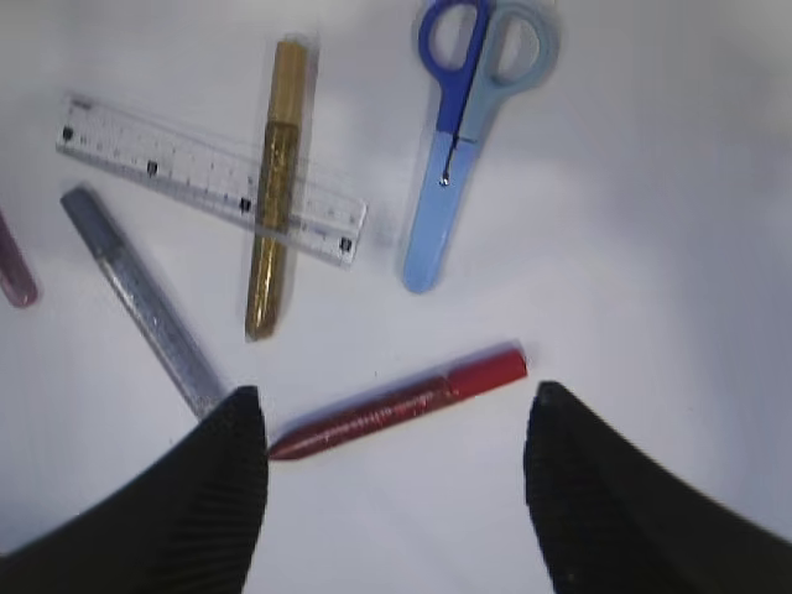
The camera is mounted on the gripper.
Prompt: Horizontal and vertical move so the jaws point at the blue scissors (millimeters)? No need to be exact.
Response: Move 31 millimetres right and 21 millimetres up to align with the blue scissors.

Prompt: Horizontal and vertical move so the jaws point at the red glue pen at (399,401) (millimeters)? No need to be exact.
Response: Move 5 millimetres right and 90 millimetres down to align with the red glue pen at (399,401).

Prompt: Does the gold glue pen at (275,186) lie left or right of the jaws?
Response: left

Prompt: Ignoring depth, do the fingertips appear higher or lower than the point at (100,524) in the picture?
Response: In the picture, the fingertips appear higher than the point at (100,524).

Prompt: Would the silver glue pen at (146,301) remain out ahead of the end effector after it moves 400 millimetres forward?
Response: No

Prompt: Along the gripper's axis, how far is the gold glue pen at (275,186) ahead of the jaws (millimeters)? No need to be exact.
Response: About 157 millimetres, forward only.

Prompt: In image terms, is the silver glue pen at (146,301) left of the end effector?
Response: Yes

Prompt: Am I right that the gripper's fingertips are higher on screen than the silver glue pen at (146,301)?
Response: No.

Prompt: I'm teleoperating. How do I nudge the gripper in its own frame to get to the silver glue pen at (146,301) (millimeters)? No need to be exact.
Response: In the end effector's frame, the offset from the fingertips to the silver glue pen at (146,301) is 113 millimetres left, 58 millimetres down and 160 millimetres forward.

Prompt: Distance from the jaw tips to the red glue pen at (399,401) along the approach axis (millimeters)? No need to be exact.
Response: 122 millimetres along the approach axis.

